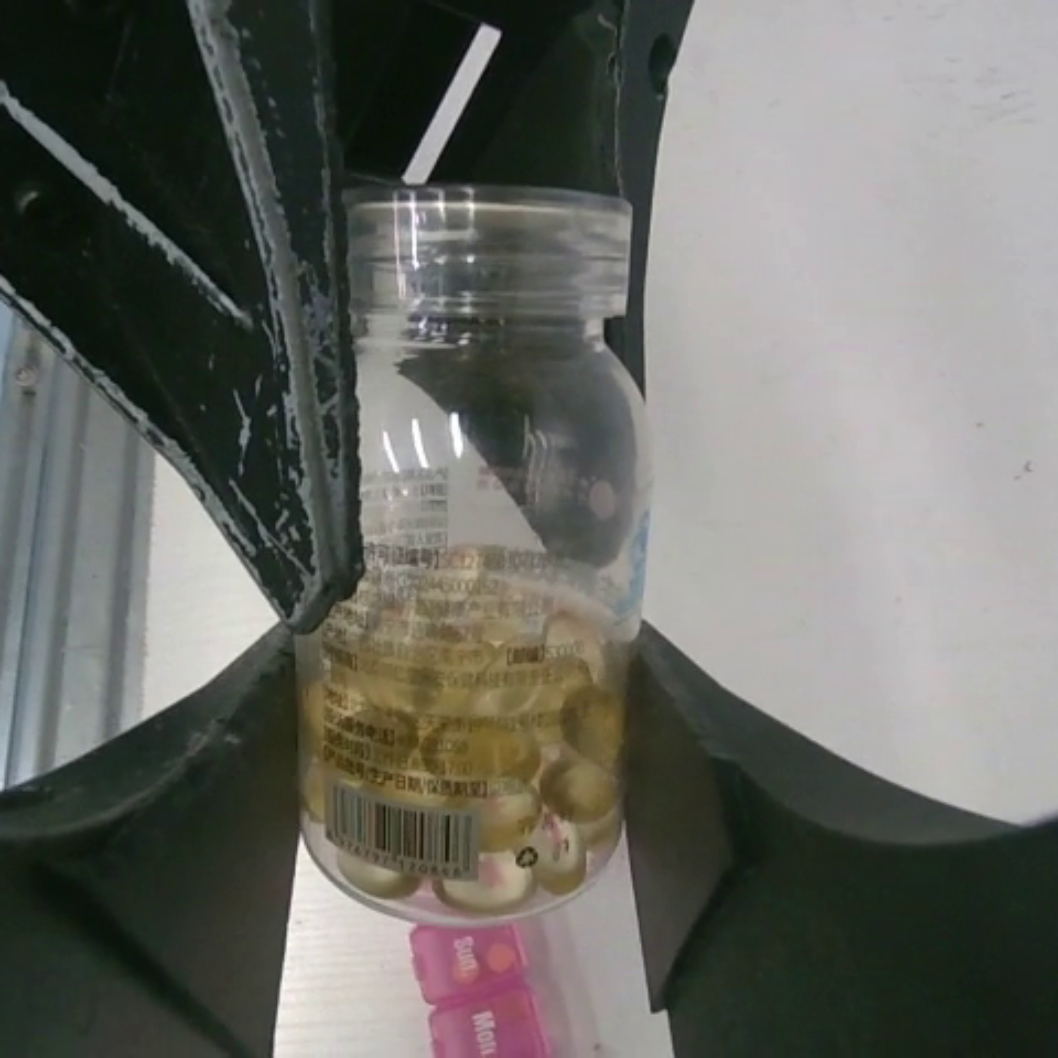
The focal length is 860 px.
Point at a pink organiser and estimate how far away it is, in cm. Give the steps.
Pixel: (459, 964)
Edge pixels: (415, 965), (523, 965)
Apparent size = 523 - 415 = 108 px
Actual size ≈ 4.0 cm
Depth = focal length × actual size / apparent size = 860 × 4.0 / 108 = 31.9 cm
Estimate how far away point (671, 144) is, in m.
0.48
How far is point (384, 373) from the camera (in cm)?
10.2
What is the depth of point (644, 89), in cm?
13.4
